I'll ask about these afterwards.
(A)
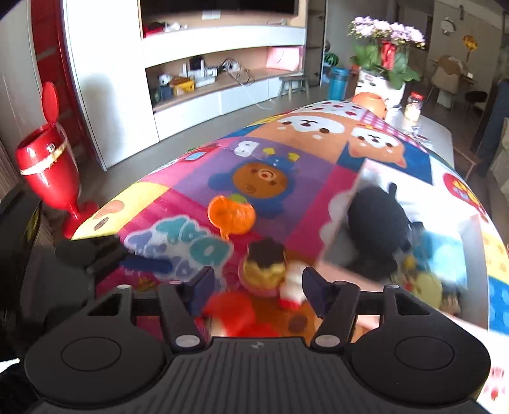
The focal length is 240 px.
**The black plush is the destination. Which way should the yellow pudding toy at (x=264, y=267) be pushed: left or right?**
Right

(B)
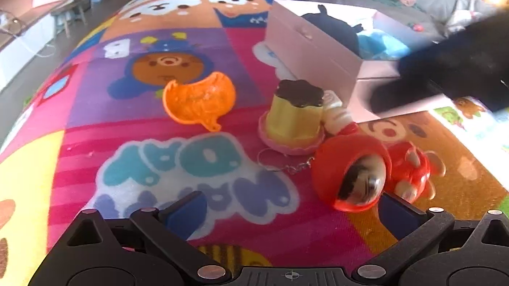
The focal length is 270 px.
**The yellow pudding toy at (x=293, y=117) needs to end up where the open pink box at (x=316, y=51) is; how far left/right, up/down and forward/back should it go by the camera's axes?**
Right: 0.024 meters / up: 0.070 meters / forward: 0.072 meters

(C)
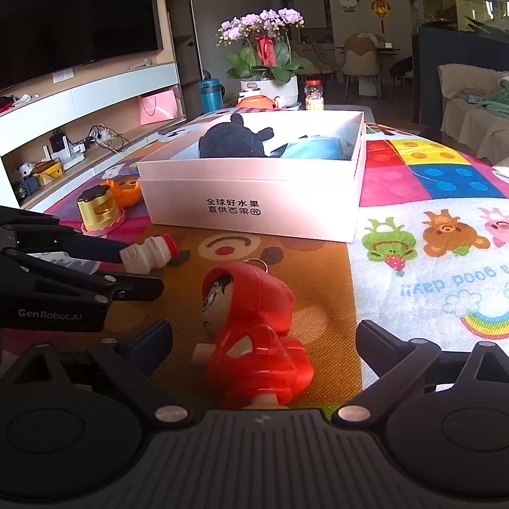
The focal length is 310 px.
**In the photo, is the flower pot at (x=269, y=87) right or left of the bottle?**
Right

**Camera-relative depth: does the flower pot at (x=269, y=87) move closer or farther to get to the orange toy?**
Closer

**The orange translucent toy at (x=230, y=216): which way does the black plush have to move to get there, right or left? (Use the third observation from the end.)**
Left

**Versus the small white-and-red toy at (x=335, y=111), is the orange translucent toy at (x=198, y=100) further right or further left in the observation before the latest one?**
Left

